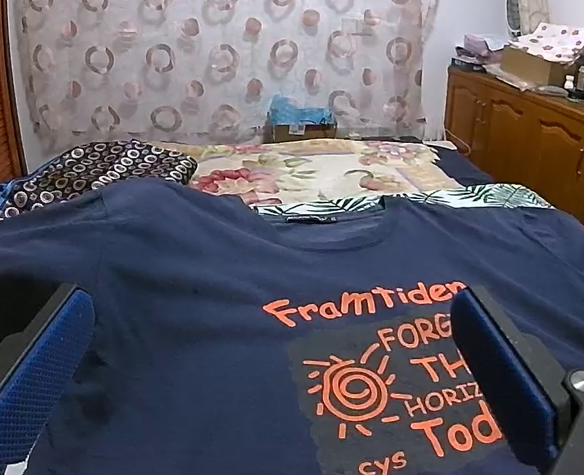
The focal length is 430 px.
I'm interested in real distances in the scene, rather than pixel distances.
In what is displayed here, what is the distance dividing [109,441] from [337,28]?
2.092 metres

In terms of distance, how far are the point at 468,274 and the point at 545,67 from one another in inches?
63.23

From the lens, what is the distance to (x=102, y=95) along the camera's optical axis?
6.210ft

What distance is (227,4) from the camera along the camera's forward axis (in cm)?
180.0

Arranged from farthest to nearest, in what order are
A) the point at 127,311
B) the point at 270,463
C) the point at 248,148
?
the point at 248,148 → the point at 127,311 → the point at 270,463

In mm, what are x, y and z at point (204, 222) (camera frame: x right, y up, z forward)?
(-84, 14, 408)

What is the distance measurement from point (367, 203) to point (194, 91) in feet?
5.550

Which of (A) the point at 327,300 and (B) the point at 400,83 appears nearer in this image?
(A) the point at 327,300

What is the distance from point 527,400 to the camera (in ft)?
0.236

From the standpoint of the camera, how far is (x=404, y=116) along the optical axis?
2.187 metres

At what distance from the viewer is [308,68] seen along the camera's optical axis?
202.4 cm

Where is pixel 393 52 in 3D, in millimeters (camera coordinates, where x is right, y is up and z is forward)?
(536, 933, 2018)

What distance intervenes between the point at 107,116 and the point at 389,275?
6.412ft

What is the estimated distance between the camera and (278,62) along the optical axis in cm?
198.6

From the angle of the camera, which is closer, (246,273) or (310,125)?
(246,273)

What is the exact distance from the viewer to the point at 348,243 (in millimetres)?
446

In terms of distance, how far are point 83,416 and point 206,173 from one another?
1.111 meters

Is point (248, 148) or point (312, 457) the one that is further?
point (248, 148)

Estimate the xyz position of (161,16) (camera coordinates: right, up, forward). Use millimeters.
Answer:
(-615, 1030, 1766)

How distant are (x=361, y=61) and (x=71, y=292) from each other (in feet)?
7.106

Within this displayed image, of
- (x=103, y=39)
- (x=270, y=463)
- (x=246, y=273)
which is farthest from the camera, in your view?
(x=103, y=39)

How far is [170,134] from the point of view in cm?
205.5

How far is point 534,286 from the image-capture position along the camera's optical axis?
0.376 metres
